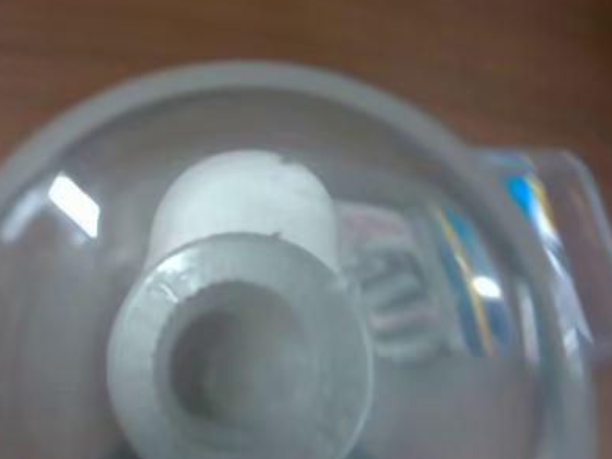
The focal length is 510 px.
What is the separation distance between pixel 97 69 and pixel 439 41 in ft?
1.023

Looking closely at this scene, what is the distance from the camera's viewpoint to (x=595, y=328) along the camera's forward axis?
468mm

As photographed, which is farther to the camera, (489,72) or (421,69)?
(489,72)

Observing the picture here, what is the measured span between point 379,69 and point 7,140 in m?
0.298

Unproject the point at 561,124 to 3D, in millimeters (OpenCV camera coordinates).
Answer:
(247, -102, 532)

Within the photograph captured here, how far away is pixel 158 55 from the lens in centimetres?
35.1

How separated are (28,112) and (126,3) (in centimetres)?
11.1

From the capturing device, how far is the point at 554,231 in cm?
48.0

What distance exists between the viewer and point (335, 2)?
44.4 centimetres

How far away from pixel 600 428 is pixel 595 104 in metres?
0.325

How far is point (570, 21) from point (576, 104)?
4.26 inches

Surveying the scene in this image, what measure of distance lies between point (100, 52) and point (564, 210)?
0.420 metres

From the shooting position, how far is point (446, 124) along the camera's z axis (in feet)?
1.506

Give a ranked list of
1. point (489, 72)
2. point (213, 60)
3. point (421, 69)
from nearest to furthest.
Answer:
point (213, 60), point (421, 69), point (489, 72)

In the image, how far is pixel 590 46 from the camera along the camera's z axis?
0.596m

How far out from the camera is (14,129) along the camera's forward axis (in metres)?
0.291

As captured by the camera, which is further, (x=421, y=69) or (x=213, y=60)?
(x=421, y=69)

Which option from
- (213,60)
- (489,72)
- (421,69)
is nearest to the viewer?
(213,60)

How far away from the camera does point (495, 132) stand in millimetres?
485

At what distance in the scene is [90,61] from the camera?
12.83 inches

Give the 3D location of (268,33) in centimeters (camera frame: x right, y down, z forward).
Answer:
(-3.0, -15.3, 40.0)

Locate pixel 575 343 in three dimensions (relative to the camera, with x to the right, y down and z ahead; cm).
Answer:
(21.9, 9.4, 44.3)
